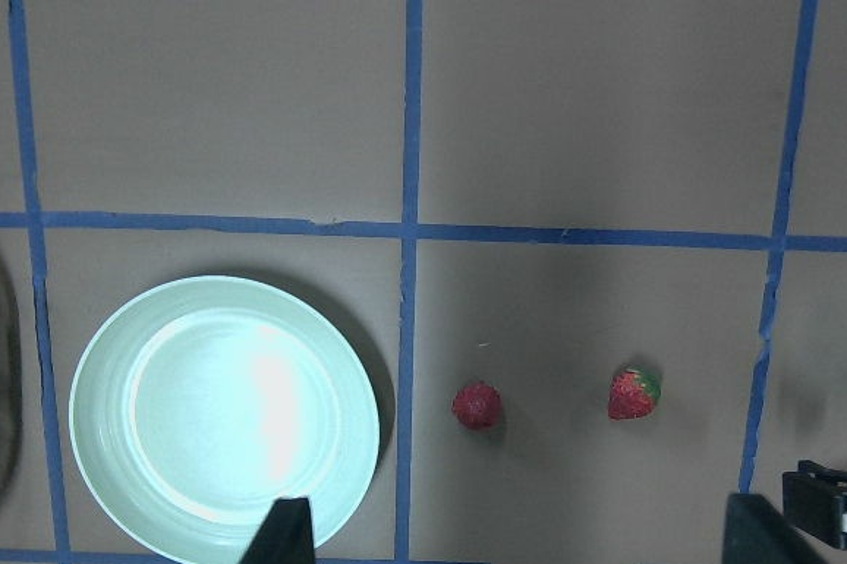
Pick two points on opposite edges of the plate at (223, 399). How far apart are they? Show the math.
Physical size ≈ 19.3 cm
Edges: (77, 459), (368, 380)
Apparent size = √((368 − 77)² + (459 − 380)²) = 302 px
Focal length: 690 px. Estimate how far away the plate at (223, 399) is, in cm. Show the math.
Depth = focal length × physical size / apparent size = 690 × 19.3 / 302 = 44.1 cm
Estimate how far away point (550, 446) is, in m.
0.469
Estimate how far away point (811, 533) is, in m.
0.359
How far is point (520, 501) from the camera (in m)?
0.477
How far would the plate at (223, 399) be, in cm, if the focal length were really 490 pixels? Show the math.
Depth = focal length × physical size / apparent size = 490 × 19.3 / 302 = 31.3 cm
